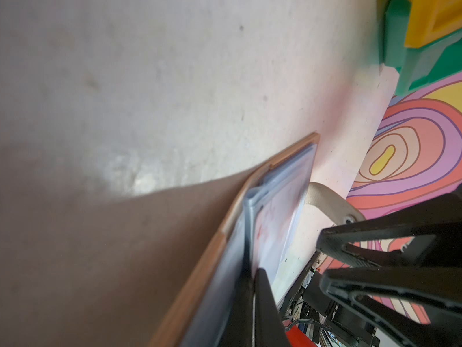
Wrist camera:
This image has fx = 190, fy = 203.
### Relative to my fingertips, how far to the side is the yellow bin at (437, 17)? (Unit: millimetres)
Taken left-right from the claw, the yellow bin is located 99mm to the right.

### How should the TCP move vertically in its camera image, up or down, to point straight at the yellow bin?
Aiming the end effector at the yellow bin requires, in the camera image, a move up.

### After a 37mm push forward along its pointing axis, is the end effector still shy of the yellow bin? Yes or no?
Yes.

